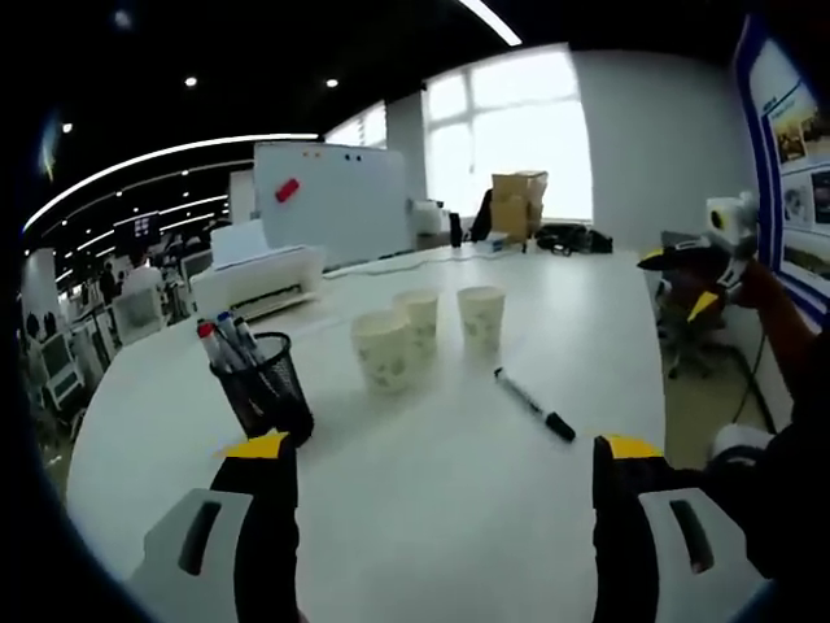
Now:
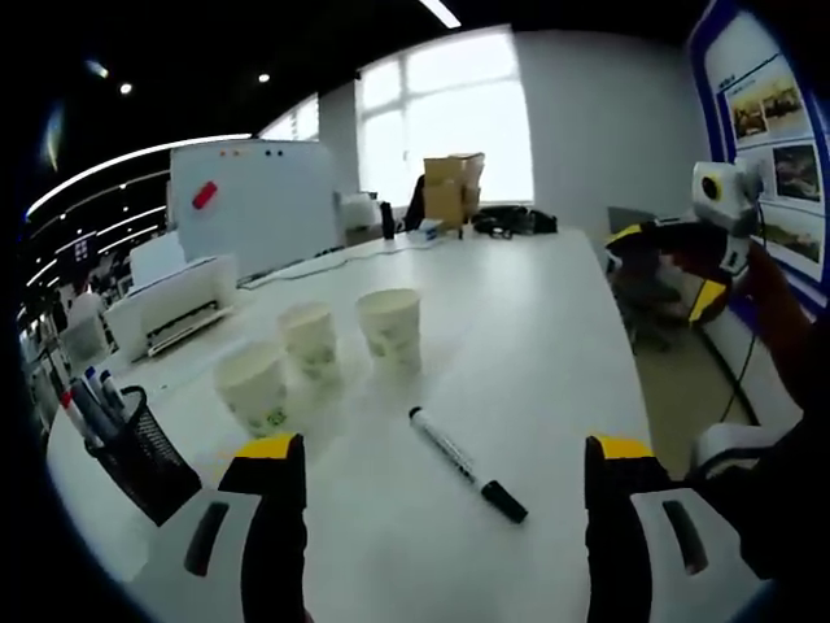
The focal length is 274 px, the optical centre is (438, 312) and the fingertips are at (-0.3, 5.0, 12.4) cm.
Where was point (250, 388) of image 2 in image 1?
[387, 340]
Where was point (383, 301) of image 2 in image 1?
[478, 293]
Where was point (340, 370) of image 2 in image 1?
[437, 344]
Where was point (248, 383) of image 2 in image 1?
[387, 336]
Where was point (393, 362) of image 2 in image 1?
[480, 341]
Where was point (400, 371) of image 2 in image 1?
[483, 348]
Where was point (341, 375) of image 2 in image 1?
[437, 348]
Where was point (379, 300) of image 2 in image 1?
[475, 292]
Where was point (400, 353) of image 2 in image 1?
[488, 333]
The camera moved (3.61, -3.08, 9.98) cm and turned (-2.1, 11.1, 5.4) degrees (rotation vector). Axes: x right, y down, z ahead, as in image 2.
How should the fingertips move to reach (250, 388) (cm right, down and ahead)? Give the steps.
In image 1: (387, 340)
Lens distortion: too large to triangulate
Depth by eye ≈ 16.3 cm
Right of the camera ≈ -14.0 cm
Down from the camera ≈ 5.7 cm
Offset = (right, down, depth) - fingertips = (-14.0, 5.7, 16.3) - (-0.3, 5.0, 12.4) = (-13.7, 0.7, 3.9) cm
Between the fingers? no
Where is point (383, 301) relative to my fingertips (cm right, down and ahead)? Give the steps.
In image 1: (478, 293)
Lens distortion: small
Without the rotation = (478, 293) rotated by (2.1, -11.1, -5.4) degrees = (422, 282)
Disparity in x = 422 - 383 = 39 px
Pixels from centre = 422 - 438 = -16 px
Depth = (focal length * move right - pixels from centre * move ahead) / disparity = (274 * 3.61 - (-16) * 9.98) / 39 = (989.14 - (-159.68)) / 39 = 1148.82 / 39 = 29.5 cm
Right of the camera = (x - centre x) * depth / focal length = (383 - 438) * 29.5 / 274 = -5.9 cm
Down from the camera = (y - centre y) * depth / focal length = (301 - 312) * 29.5 / 274 = -1.2 cm
Offset = (right, down, depth) - fingertips = (-5.9, -1.2, 29.5) - (-0.3, 5.0, 12.4) = (-5.6, -6.2, 17.1) cm
Between the fingers? no
